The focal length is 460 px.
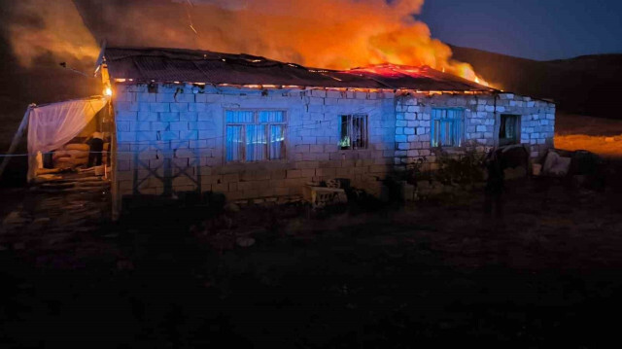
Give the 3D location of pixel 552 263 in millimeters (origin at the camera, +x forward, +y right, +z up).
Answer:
(7461, 3895, -1442)

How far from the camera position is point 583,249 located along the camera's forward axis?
8.22m

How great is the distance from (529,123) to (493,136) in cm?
189

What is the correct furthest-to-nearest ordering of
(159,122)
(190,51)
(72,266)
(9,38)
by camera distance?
(9,38) → (190,51) → (159,122) → (72,266)

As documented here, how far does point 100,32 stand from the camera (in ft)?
118

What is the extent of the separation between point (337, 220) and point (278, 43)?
1048 inches

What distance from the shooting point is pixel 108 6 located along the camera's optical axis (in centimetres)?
3762

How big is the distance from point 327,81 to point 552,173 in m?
8.72

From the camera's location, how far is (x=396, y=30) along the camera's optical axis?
25.8 m

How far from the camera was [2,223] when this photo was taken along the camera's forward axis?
33.2 ft

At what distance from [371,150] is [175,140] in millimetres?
5688

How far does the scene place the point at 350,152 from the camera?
13.3m

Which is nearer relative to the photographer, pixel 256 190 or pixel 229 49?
pixel 256 190

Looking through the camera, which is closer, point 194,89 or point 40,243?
point 40,243

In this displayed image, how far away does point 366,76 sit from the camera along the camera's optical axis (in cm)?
1469

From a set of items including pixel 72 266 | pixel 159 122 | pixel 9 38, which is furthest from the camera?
pixel 9 38

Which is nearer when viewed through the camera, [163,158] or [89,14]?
[163,158]

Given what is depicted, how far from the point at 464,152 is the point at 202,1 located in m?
30.9

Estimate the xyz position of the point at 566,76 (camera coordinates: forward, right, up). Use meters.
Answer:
(62.34, 34.38, 13.23)

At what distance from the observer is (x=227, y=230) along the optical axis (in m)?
9.56

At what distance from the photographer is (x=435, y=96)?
1454 cm

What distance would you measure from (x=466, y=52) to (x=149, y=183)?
76.6 m

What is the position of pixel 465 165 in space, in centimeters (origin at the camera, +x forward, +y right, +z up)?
(1467, 489, 28)
